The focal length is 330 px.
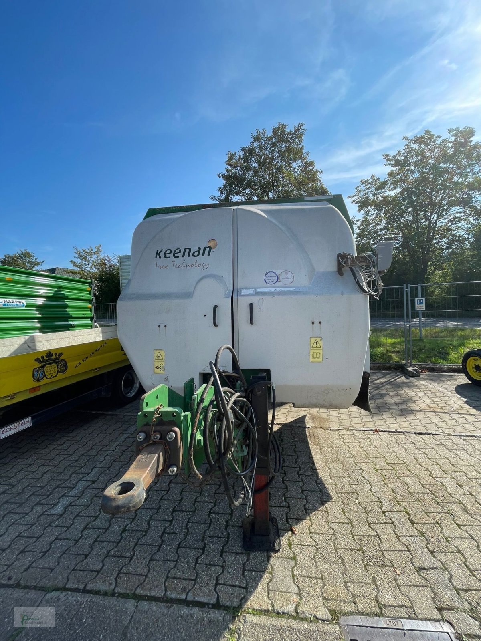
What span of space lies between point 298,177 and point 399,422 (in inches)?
531

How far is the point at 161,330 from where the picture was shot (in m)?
2.89

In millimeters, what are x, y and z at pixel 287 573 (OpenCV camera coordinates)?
(301, 1628, 2111)

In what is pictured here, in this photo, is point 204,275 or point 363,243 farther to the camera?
point 363,243

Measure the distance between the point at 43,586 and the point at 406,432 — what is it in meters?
4.08

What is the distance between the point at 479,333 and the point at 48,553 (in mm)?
9038

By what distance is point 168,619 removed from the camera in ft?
5.92

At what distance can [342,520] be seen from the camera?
2590 mm

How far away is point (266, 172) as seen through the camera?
15.6 meters

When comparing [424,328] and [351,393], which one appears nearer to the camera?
[351,393]

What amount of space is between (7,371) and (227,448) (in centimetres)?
257

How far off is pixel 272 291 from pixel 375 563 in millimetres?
2015

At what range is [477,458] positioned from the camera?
3521 millimetres

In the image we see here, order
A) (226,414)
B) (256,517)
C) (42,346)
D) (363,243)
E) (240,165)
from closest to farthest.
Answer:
(226,414) < (256,517) < (42,346) < (240,165) < (363,243)

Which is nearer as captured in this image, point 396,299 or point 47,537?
point 47,537

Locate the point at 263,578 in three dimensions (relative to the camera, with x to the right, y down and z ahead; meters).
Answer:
(0.15, 1.63, 2.07)

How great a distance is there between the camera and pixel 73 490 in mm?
3072

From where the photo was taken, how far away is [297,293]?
8.61 feet

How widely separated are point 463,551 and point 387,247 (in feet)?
7.39

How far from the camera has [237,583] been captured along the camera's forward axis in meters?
2.03

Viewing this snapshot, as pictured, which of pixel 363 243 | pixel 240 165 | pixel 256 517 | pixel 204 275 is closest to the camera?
pixel 256 517

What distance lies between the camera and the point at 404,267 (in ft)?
81.3

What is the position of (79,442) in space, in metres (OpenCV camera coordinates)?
(-2.04, 1.55, 4.15)
